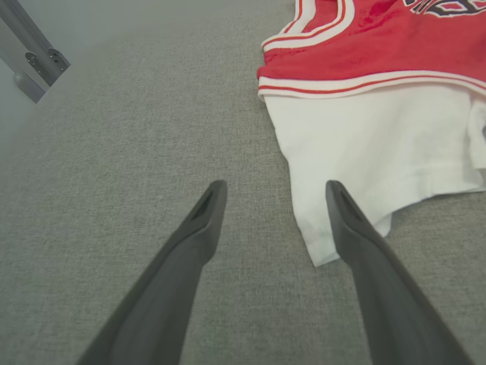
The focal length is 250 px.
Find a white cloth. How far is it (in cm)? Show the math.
Pixel: (391, 140)
Endpoints: (290, 181), (482, 130)
Size in the image = √((482 - 290)² + (181 - 130)²) = 199 px
Physical size ≈ 10.9 cm
Depth = focal length × physical size / size in the image = 250 × 10.9 / 199 = 13.7 cm
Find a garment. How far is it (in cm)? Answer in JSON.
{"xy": [391, 74], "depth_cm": 16.8}
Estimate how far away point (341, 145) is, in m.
0.154
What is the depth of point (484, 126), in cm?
14.6
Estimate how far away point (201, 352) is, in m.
0.115
